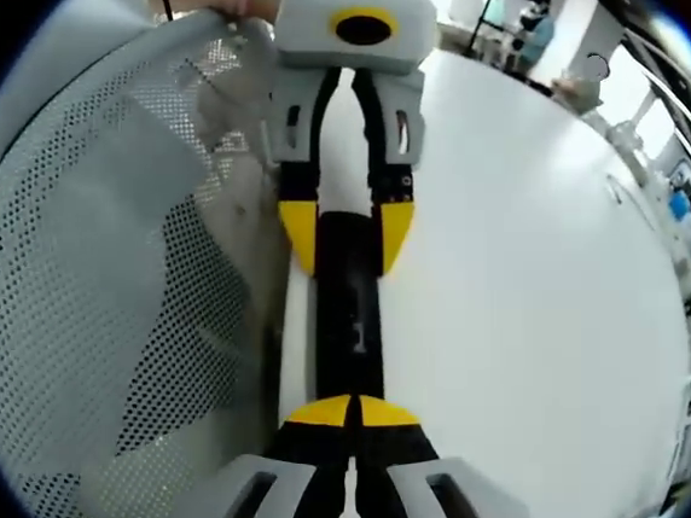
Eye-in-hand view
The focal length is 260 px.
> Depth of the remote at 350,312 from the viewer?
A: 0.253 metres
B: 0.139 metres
B
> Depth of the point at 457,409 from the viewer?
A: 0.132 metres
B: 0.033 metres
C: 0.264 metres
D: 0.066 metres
A
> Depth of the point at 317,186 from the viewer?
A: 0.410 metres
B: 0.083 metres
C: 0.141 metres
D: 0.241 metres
C
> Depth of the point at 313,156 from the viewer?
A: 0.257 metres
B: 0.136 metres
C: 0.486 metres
B
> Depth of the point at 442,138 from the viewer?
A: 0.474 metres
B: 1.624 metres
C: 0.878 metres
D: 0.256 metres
D
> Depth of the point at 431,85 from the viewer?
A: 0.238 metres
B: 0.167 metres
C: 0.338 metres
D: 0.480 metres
C
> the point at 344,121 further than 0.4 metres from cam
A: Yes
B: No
B
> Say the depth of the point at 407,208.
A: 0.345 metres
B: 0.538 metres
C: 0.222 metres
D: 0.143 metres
D
